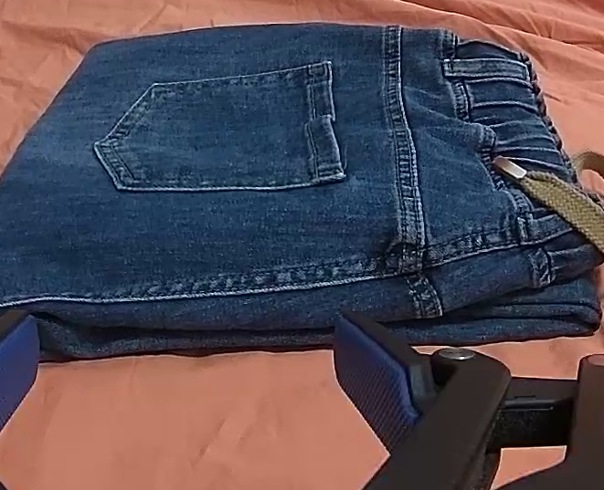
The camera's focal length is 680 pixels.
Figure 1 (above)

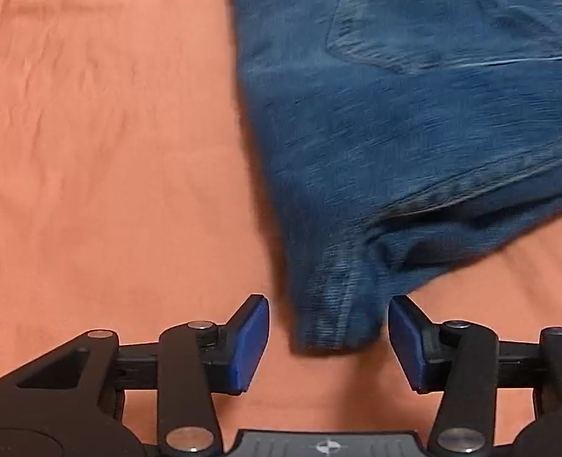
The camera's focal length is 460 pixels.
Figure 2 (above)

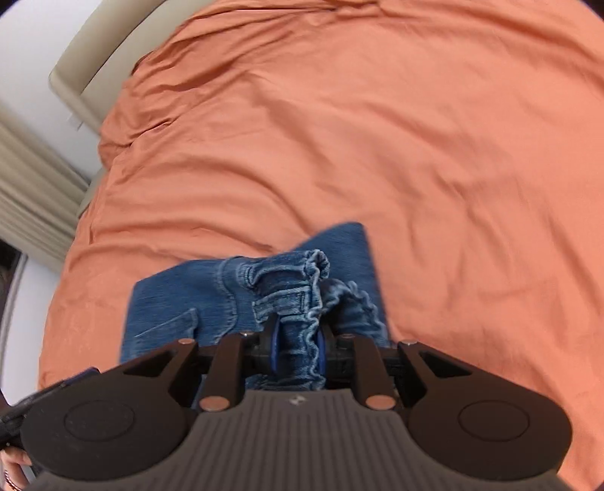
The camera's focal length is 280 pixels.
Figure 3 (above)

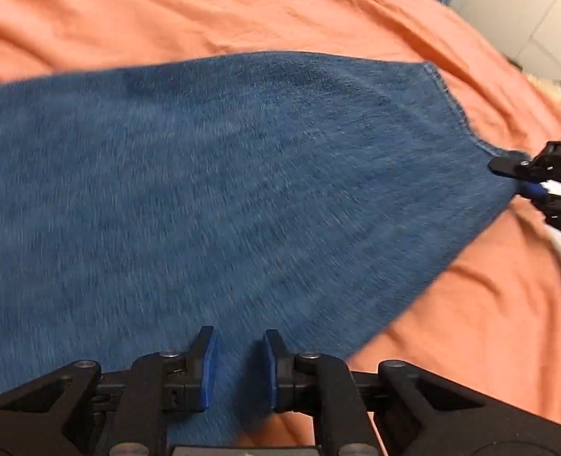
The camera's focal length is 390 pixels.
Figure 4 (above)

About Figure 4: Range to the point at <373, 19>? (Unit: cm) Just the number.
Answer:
46
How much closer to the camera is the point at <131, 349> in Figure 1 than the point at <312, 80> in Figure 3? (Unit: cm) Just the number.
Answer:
6
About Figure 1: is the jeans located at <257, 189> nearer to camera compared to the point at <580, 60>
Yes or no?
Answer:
yes
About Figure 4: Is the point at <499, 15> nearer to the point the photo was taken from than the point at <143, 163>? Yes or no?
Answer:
no
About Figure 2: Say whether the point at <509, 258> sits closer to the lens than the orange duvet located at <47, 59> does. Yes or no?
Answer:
yes
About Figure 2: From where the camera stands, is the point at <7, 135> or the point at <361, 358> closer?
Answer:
point at <361, 358>
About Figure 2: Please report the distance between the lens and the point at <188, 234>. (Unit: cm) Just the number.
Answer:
20
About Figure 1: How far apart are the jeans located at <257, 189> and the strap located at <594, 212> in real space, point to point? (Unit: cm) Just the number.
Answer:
17
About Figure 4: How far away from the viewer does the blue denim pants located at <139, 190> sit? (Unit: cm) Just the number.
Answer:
19
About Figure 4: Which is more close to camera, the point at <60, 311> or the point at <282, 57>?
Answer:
point at <60, 311>
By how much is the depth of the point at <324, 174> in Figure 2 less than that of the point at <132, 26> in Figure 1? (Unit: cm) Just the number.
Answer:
34
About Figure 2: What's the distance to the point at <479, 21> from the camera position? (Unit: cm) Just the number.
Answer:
25
